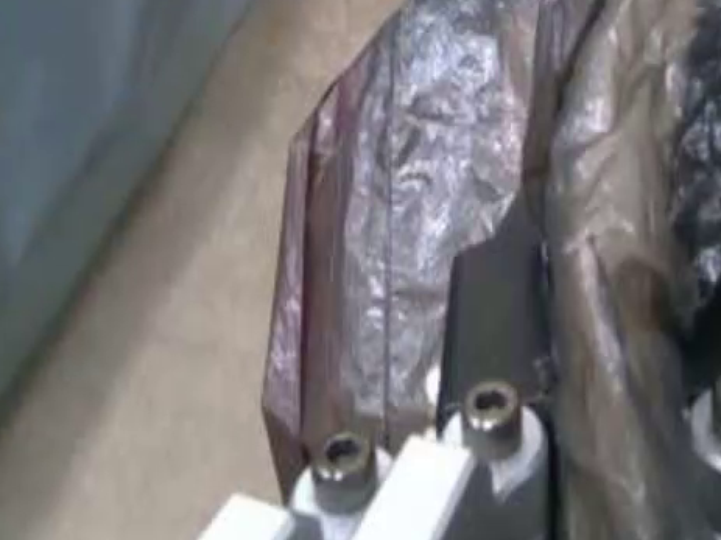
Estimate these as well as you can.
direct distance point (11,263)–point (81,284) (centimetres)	13.8
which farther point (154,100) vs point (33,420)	point (154,100)
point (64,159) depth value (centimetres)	54.5
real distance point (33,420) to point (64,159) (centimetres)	13.8
